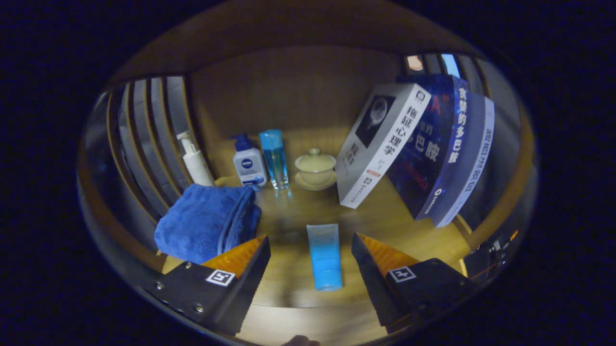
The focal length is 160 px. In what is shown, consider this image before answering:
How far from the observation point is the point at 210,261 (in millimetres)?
80

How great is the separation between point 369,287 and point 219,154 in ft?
1.398

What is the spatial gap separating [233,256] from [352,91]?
383mm

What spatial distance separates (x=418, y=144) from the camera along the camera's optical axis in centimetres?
20.2

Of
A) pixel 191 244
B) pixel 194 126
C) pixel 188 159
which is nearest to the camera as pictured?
pixel 191 244

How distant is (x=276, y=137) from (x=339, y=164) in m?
0.153

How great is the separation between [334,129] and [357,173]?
163mm

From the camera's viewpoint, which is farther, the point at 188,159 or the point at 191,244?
the point at 188,159

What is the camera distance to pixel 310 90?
287 millimetres

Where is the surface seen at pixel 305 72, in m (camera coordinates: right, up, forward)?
(-0.013, 0.259, 0.259)

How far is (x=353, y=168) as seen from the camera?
0.851 ft

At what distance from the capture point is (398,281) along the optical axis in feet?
0.178

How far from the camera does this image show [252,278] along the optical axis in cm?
8.0

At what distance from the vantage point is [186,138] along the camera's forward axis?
0.738 feet

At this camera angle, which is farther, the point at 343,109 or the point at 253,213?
the point at 343,109

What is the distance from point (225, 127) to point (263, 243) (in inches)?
12.74

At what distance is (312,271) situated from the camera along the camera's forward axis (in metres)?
0.171

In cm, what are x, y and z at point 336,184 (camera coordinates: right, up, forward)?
(5.2, -1.3, 33.1)

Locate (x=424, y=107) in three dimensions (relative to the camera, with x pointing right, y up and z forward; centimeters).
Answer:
(15.1, 11.2, 14.9)

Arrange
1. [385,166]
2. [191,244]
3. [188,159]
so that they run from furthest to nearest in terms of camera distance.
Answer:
[188,159]
[385,166]
[191,244]

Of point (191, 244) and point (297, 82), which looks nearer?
point (191, 244)

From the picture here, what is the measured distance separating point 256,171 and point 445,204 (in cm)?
36.1

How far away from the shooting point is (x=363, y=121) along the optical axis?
0.941ft
